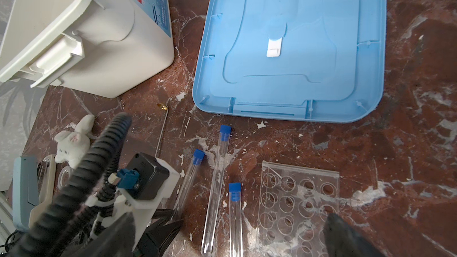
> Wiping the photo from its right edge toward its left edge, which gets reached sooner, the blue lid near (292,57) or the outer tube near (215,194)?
the blue lid
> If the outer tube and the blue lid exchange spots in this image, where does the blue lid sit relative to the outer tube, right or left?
left
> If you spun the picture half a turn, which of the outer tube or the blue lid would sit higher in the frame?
the outer tube
